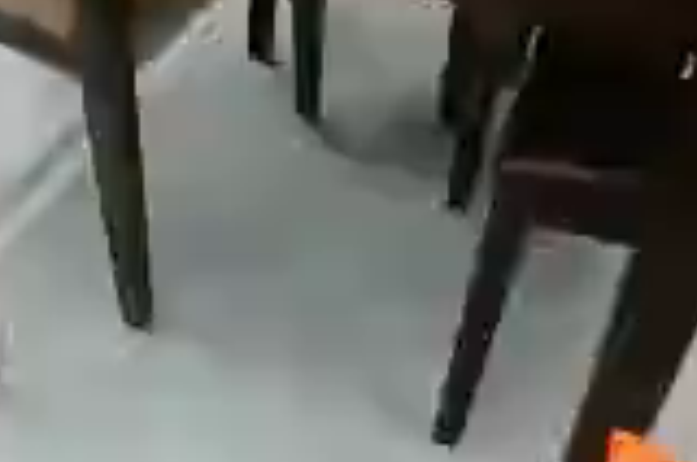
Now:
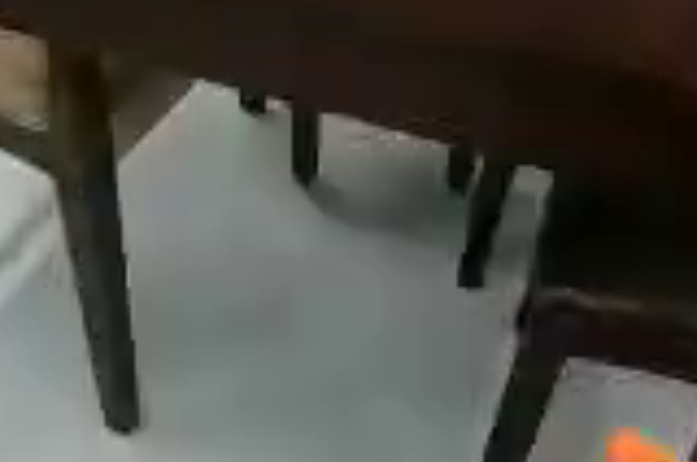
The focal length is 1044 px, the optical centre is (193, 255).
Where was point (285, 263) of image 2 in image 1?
[288, 190]
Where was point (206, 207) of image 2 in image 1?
[220, 148]
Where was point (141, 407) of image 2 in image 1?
[156, 301]
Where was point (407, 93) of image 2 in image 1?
out of view
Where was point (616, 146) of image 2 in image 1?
out of view
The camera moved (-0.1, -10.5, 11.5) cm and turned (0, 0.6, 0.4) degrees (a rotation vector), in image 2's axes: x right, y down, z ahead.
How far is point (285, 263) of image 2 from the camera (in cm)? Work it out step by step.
Match in image 1: (288, 190)
Lens distortion: small
Corrected for the turn = (288, 190) rotated by (0, -0.6, -0.4) degrees = (277, 189)
Disparity in y = 189 - 263 = -74 px
Pixels from centre = 189 - 255 = -66 px
Depth = (focal length * move down - pixels from centre * move ahead) / disparity = (1044 * (-10.5) - (-66) * 11.5) / (-74) = (-10962 - (-759)) / (-74) = -10203 / (-74) = 137.9 cm
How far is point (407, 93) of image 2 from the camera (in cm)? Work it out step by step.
Match in image 1: out of view, so can't triangulate
Depth: about 49.1 cm
